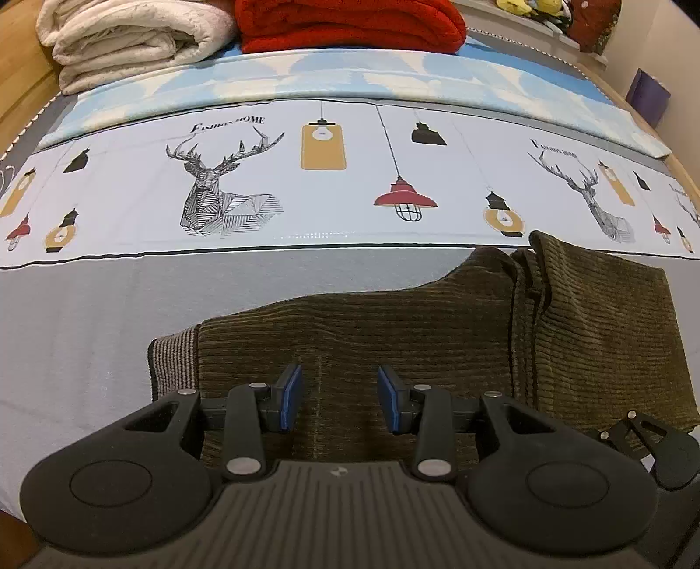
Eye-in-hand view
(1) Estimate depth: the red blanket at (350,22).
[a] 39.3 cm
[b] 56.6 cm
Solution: [b]
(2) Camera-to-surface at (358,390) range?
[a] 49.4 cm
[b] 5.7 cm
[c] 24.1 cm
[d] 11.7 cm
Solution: [c]
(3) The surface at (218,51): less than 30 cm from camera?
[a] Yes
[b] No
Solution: [b]
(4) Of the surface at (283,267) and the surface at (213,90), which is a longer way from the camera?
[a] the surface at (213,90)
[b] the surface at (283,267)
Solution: [a]
